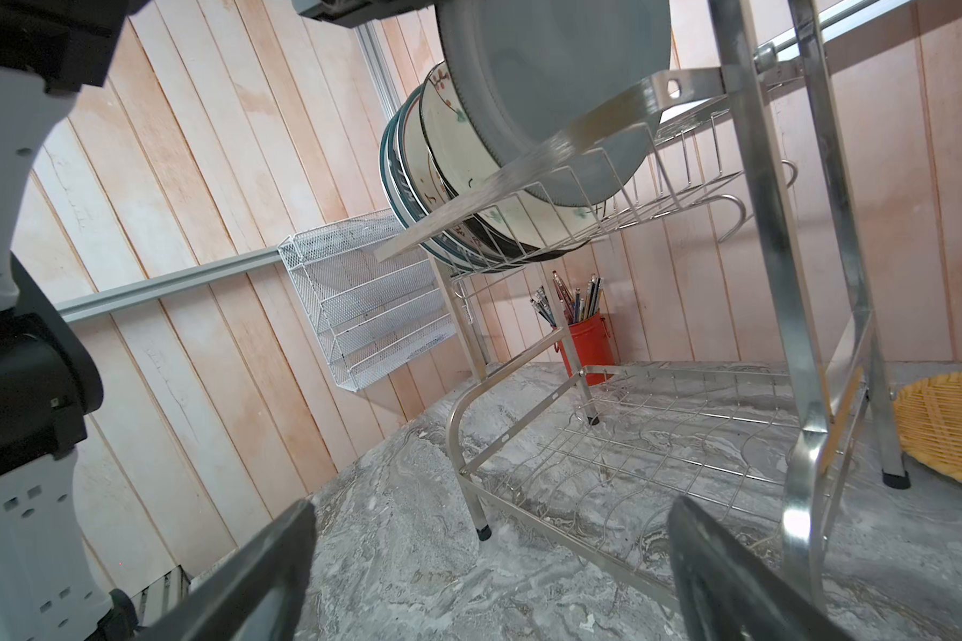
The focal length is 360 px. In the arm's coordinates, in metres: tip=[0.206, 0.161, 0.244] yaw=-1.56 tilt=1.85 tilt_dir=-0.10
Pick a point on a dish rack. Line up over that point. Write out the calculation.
Dish rack: pixel (735, 438)
Spot straight below the gripper: below the image
Gap right in the image ≈ 0.225 m
Gap up in the image ≈ 0.302 m
Image right, in the arm's axes = (cos(yaw), sin(yaw)) = (cos(-1.56), sin(-1.56)) = (0.011, -1.000)
Image up, in the arm's axes = (-sin(yaw), cos(yaw)) = (1.000, 0.011)
Move = gap right × image right + gap up × image up = 0.225 × (0.011, -1.000) + 0.302 × (1.000, 0.011) = (0.304, -0.222) m
Target = tip + move = (0.206, 0.161) + (0.304, -0.222) = (0.510, -0.061) m
Length of the move = √(0.304² + (-0.222)²) = 0.376 m
Lined up before moving (within 0.02 m)? 0.376 ≥ 0.02, so no
